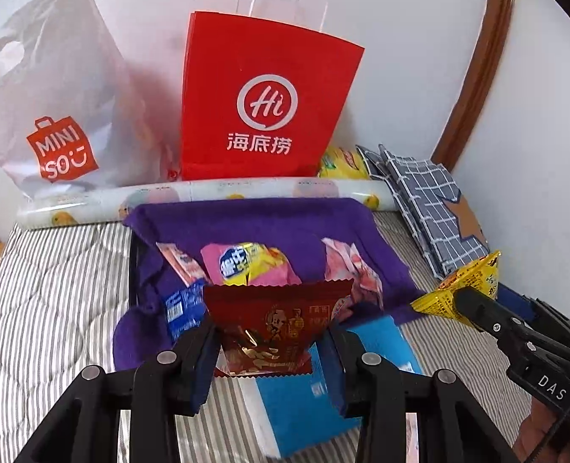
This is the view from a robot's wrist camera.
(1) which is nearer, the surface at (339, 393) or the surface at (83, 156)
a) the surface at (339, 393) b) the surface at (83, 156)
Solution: a) the surface at (339, 393)
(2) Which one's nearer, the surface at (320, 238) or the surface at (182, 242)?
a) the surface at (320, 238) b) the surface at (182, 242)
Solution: b) the surface at (182, 242)
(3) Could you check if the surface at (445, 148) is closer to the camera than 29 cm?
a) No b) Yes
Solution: a) No
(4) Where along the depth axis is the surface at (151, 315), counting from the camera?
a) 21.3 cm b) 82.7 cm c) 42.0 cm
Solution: a) 21.3 cm
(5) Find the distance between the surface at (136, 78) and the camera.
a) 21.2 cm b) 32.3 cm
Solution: b) 32.3 cm
